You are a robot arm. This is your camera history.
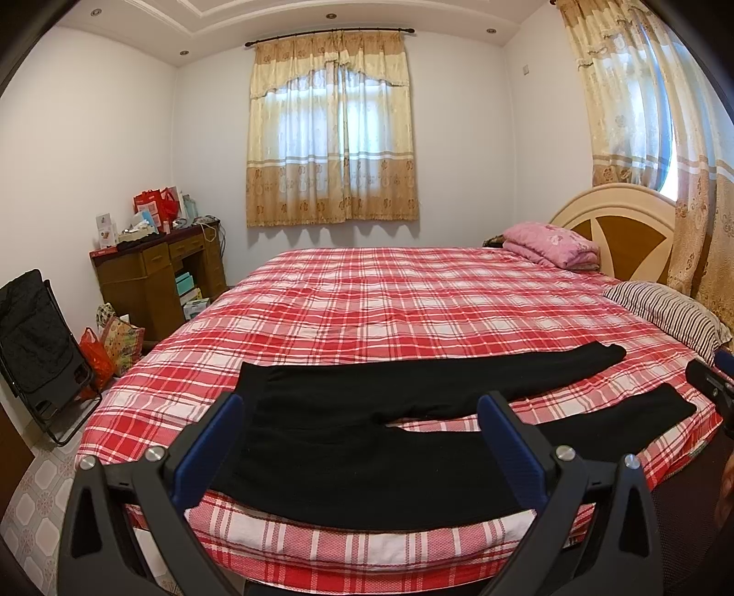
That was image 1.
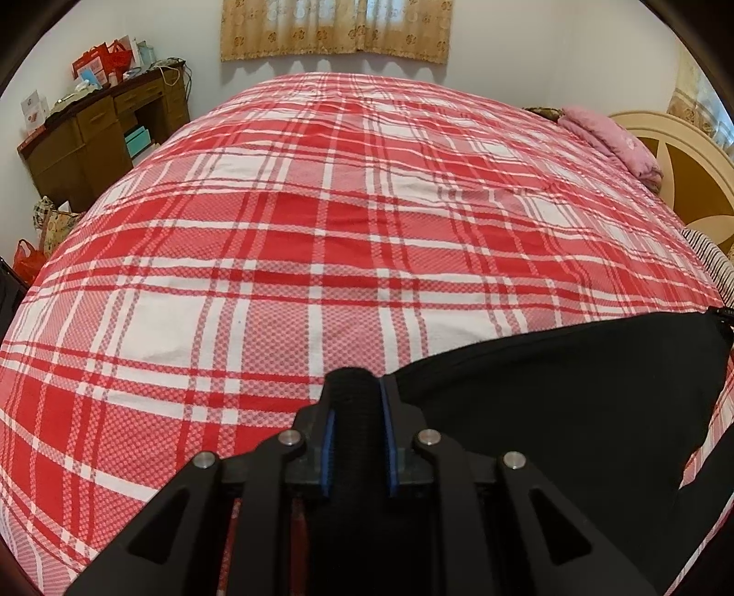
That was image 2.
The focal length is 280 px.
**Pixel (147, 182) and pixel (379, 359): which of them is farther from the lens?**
pixel (147, 182)

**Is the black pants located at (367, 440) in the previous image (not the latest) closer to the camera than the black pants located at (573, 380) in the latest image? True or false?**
False

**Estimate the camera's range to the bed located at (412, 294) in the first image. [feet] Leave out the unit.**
2.8

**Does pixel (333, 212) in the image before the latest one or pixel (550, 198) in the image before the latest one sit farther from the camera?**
pixel (333, 212) in the image before the latest one

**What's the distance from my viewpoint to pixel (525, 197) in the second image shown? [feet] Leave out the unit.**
0.8

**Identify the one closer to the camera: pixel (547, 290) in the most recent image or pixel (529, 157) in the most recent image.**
pixel (547, 290) in the most recent image

